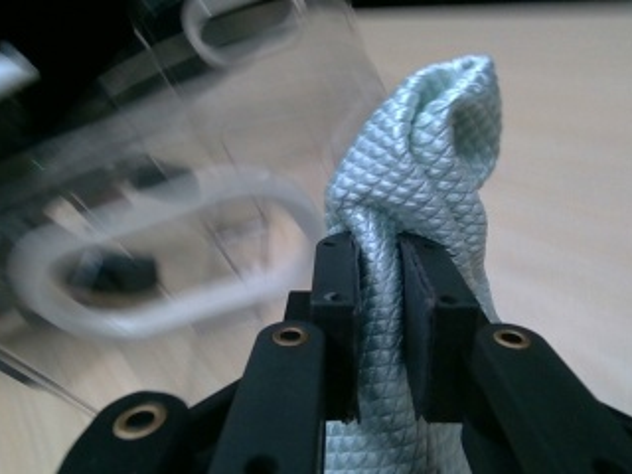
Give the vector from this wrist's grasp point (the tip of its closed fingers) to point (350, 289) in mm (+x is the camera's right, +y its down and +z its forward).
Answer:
(-7, 3, -35)

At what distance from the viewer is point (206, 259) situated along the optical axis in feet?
1.01

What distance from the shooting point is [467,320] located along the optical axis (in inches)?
2.76

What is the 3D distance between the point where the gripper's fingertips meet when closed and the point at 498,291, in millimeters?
129

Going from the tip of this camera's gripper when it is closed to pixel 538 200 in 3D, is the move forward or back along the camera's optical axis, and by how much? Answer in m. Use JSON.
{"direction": "forward", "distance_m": 0.135}

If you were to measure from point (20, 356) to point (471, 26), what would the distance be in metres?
0.51

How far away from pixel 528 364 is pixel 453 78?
2.73 inches

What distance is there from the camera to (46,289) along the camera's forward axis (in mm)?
202

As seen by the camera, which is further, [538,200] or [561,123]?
[561,123]

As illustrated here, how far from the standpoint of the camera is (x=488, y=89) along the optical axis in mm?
96

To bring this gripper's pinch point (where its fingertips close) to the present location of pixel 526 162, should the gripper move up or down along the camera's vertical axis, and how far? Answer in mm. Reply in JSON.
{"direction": "up", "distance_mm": 55}

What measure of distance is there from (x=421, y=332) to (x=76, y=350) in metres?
0.28

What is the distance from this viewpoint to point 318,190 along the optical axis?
0.33 meters

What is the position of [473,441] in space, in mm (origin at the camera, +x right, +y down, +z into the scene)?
(26, 33, 68)

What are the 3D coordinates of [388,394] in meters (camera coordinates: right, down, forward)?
(0.015, 0.032, 0.086)

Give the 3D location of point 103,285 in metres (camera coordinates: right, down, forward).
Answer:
(-0.104, 0.024, 0.214)

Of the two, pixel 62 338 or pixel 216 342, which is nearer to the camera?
pixel 216 342

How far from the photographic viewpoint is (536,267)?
0.705 ft

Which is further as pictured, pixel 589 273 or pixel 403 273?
pixel 589 273

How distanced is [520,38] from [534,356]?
0.43 meters

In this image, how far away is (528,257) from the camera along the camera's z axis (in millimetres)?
220

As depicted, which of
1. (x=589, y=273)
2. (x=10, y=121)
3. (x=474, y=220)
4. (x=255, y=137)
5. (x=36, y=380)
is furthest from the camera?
(x=255, y=137)

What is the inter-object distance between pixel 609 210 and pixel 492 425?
0.703 ft

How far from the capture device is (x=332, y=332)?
0.07 metres

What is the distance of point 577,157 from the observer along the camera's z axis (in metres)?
0.26

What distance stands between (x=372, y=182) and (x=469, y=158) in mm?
27

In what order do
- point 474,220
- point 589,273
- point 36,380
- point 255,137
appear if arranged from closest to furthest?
point 474,220 → point 589,273 → point 36,380 → point 255,137
